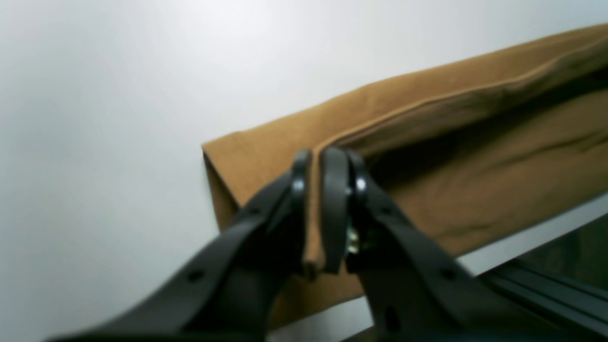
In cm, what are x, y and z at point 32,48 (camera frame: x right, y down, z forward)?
(-14.1, -6.4, 16.5)

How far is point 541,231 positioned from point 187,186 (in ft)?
0.912

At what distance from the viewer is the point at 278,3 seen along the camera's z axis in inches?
7.31

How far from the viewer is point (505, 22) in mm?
218

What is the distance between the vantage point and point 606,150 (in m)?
0.231

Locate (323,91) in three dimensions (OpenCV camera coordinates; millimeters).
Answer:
(13, -51, 194)

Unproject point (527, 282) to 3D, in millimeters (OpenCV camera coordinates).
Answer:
(265, 132, 326)

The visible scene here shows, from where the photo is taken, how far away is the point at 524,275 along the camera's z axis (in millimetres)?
338

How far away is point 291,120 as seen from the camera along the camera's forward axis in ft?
0.621

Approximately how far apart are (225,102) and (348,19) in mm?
96

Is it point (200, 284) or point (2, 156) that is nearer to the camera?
point (200, 284)

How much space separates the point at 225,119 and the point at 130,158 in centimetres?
5.7

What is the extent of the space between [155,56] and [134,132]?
0.044 metres

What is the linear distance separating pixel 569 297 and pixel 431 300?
363 millimetres

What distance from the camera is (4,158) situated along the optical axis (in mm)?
165

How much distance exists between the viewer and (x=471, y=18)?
0.211 m

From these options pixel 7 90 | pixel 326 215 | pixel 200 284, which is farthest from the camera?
pixel 7 90

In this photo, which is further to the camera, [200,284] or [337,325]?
[337,325]

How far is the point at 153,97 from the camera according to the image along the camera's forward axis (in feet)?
0.578

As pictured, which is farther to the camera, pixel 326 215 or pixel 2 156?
pixel 2 156

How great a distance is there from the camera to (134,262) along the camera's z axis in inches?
7.09

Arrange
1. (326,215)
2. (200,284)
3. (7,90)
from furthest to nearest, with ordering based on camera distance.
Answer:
1. (7,90)
2. (326,215)
3. (200,284)

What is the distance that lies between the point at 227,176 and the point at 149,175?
1.78 inches
